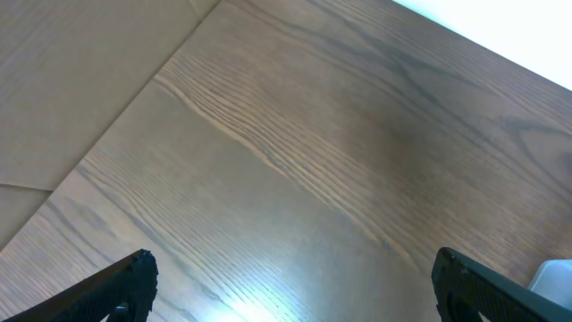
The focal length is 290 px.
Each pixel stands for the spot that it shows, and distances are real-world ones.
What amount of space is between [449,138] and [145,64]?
0.493 metres

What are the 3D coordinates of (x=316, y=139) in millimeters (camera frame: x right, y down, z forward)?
(44, -35, 447)

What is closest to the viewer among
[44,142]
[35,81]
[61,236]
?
[35,81]

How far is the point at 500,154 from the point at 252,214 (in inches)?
14.64

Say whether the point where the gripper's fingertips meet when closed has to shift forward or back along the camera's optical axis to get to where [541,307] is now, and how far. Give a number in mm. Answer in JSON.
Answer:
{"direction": "back", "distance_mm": 37}

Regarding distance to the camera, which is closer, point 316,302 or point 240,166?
point 316,302

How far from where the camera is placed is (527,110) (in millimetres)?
429

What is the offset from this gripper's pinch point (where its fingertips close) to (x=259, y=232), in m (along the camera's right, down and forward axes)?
(-0.041, 0.068, 0.325)

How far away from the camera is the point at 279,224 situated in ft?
1.379

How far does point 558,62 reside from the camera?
411mm

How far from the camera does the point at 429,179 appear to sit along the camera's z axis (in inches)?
16.42

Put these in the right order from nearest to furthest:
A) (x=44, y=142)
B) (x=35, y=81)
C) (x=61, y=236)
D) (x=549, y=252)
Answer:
(x=35, y=81)
(x=549, y=252)
(x=44, y=142)
(x=61, y=236)

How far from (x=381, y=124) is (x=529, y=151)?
0.212 m

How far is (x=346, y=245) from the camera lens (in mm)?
406

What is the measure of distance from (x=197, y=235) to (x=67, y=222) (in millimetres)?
214

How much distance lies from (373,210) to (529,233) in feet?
0.685

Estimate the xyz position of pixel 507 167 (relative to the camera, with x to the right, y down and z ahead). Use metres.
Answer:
(0.314, 0.009, 0.412)

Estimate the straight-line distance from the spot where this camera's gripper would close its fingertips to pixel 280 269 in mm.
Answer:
332

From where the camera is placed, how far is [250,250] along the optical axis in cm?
41.5

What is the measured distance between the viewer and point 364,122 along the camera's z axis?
447mm

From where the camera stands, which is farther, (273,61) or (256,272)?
(273,61)

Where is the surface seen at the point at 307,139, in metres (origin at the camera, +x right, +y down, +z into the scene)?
(0.029, -0.035, 0.448)

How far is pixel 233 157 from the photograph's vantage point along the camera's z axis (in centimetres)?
45.1

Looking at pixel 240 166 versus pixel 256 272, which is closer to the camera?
pixel 256 272

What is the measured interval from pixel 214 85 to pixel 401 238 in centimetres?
37.4

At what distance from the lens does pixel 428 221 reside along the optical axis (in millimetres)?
404

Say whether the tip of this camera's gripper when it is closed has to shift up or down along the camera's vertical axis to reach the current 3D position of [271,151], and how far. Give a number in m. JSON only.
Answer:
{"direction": "up", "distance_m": 0.049}
